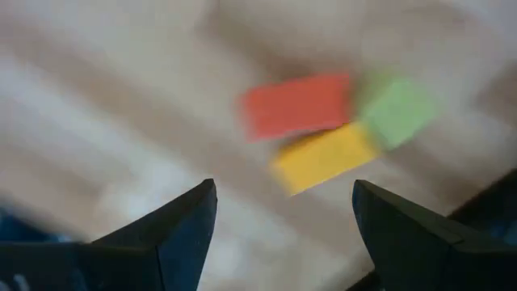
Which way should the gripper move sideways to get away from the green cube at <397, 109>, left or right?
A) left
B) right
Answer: A) left
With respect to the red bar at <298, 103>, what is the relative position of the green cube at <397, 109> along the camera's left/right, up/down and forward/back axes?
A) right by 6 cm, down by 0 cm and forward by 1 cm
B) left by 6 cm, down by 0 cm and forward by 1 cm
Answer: A) right by 6 cm, down by 0 cm and forward by 1 cm
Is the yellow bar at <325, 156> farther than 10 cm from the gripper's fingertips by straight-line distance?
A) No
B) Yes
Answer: A) No
